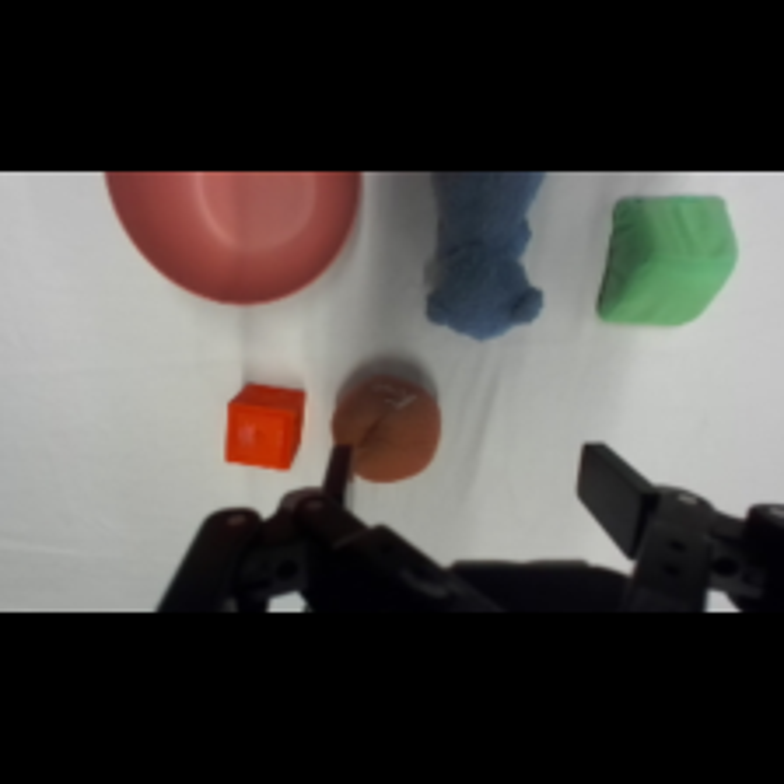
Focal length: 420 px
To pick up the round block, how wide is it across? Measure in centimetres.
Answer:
8.6 centimeters
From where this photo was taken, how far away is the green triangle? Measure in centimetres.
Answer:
30.2 centimeters
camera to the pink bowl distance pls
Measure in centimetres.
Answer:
34.7 centimeters
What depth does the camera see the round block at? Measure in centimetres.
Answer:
33.3 centimeters
